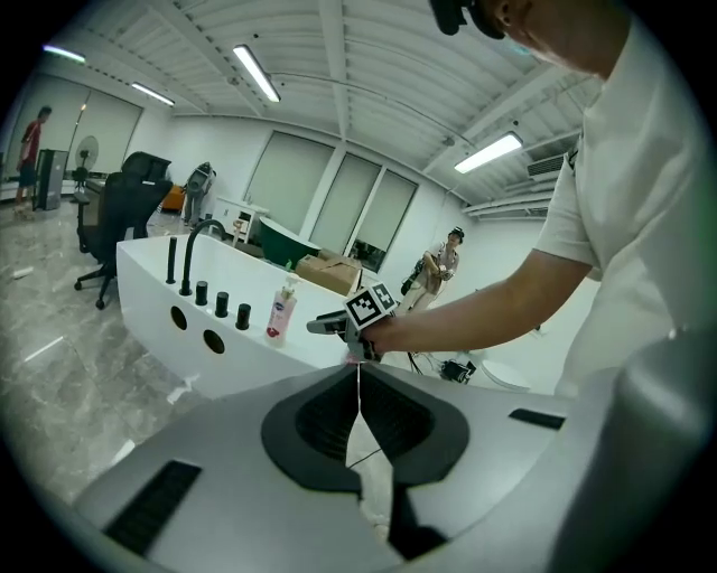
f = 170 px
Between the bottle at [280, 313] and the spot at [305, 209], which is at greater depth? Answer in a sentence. Ranking the bottle at [280, 313] and the spot at [305, 209] by depth, the farther comes out as the spot at [305, 209].
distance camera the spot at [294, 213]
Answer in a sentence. The range from the camera to the spot at [294, 213] is 3.19 meters.
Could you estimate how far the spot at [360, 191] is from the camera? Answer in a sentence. The camera is separated from the spot at [360, 191] by 3.16 meters.
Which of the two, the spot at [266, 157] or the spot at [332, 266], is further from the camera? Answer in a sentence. In this photo, of the spot at [266, 157] and the spot at [332, 266], the more distant one is the spot at [266, 157].
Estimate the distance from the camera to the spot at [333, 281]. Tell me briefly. The depth of the spot at [333, 281] is 2.03 meters.
